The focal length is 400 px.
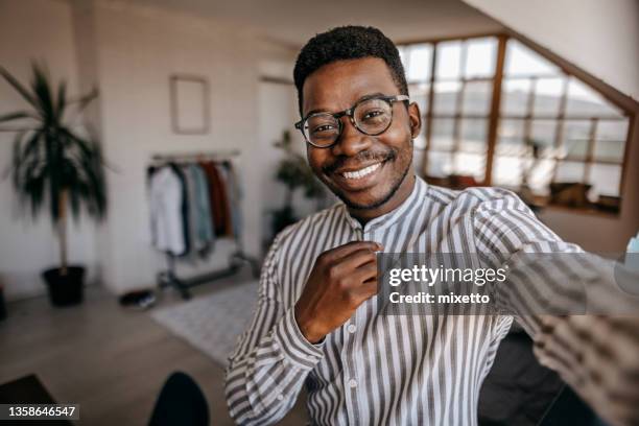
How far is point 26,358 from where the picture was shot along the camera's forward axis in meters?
2.70

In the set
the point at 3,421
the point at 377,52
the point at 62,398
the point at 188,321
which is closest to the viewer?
the point at 377,52

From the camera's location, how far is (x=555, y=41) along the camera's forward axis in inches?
56.7

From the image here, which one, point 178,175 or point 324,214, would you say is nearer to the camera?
point 324,214

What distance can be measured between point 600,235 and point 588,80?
2842mm

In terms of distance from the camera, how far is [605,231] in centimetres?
419

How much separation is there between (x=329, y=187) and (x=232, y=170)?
3408 millimetres

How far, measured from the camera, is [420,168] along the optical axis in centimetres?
546

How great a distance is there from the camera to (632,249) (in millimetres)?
796

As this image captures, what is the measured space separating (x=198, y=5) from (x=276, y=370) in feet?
11.6

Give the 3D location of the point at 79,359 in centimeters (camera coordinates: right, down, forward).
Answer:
(-164, 100, 271)

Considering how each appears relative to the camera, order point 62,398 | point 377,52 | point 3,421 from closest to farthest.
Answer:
point 377,52
point 3,421
point 62,398

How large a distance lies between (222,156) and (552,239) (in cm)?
398

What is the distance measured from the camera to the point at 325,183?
0.90 m

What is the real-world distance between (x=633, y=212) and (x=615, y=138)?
8.56 ft

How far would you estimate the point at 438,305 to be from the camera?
821mm

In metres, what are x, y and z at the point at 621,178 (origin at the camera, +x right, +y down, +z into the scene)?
(3.26, -0.38, 4.26)

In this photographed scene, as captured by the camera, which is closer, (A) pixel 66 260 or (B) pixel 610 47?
(B) pixel 610 47

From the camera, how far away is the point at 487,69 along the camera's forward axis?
478 cm

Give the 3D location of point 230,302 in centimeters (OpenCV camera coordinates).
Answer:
(-84, 84, 373)

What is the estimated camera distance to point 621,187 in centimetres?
433

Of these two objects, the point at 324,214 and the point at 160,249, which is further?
the point at 160,249

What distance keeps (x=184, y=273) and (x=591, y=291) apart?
4.22 meters
